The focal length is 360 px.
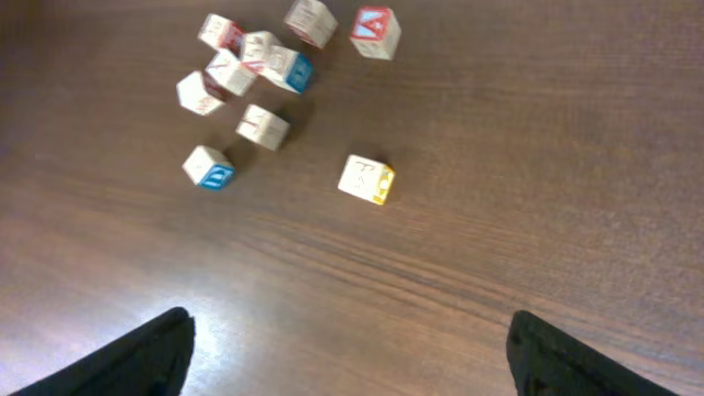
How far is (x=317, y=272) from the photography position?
0.317m

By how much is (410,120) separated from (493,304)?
0.524 feet

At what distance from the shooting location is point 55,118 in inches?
20.66

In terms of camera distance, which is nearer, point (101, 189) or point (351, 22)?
point (351, 22)

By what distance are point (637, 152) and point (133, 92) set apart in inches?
21.05

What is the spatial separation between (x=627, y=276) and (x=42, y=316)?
63.2 centimetres

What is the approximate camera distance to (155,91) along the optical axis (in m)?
0.444

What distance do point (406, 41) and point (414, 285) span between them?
0.213 m

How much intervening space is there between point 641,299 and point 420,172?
16.9cm

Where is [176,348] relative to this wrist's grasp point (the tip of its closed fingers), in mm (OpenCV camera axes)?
(-42, 2, -8)

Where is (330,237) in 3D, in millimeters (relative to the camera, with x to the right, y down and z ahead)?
(-16, 36, 318)

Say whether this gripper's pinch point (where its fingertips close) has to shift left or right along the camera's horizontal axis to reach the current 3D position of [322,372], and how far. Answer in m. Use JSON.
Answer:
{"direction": "left", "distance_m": 0.022}

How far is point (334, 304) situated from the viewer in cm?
30.6

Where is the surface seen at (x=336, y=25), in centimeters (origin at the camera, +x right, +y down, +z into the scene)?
(-1.3, -16.8, 35.0)

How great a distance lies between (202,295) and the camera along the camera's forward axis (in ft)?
1.191

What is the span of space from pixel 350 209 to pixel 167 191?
0.229 m

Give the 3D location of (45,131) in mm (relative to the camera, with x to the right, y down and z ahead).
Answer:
(-453, -98, 528)

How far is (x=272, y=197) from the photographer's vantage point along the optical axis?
1.145 ft

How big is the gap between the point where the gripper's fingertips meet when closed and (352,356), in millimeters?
220

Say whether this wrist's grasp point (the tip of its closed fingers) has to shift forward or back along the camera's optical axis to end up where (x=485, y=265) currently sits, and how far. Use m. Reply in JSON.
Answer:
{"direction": "forward", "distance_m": 0.169}

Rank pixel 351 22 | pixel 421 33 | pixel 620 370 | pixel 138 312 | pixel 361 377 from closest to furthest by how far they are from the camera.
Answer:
1. pixel 620 370
2. pixel 361 377
3. pixel 421 33
4. pixel 351 22
5. pixel 138 312

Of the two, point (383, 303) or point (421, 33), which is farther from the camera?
point (421, 33)

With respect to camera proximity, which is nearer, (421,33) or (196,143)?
(421,33)

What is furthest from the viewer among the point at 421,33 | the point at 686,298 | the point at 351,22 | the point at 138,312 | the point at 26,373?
the point at 26,373

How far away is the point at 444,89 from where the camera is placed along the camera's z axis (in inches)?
11.75

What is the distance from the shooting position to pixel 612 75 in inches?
9.93

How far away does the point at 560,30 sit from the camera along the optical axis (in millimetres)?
271
